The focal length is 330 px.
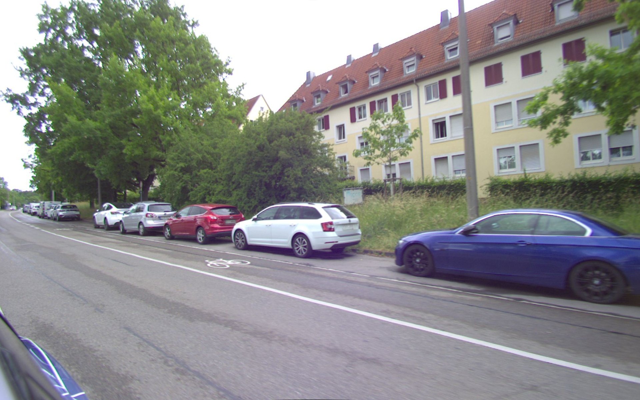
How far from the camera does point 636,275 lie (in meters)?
4.68

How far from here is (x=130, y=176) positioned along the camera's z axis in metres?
34.8

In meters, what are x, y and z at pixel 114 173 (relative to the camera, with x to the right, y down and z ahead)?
(-20.19, -2.46, 33.53)

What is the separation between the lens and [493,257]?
18.5 ft

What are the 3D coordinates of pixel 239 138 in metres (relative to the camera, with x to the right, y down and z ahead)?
(-3.82, -2.97, 16.89)

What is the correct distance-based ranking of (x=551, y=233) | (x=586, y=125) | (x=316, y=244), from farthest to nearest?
(x=586, y=125) → (x=316, y=244) → (x=551, y=233)

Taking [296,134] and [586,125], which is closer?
[296,134]

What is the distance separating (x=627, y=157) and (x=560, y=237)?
18.0m

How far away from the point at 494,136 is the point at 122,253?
21.8 metres

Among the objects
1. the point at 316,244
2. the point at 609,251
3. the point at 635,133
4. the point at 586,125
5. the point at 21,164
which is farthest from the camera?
the point at 21,164

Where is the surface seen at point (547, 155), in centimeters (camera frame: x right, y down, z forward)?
(1383, -254, 1979)

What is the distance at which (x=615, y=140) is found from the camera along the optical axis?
17889 mm

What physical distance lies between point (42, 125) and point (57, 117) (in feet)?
24.7

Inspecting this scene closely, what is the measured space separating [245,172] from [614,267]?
1429 centimetres

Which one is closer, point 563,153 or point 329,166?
point 329,166

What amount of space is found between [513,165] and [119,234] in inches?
919

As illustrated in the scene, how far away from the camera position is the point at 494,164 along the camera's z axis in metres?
21.8

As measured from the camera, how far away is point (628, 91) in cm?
748

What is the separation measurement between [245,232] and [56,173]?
1680 inches

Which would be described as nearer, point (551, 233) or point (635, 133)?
point (551, 233)

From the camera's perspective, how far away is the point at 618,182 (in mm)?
13682

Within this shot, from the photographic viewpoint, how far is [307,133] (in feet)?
55.0

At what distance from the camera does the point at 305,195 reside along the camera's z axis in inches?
612
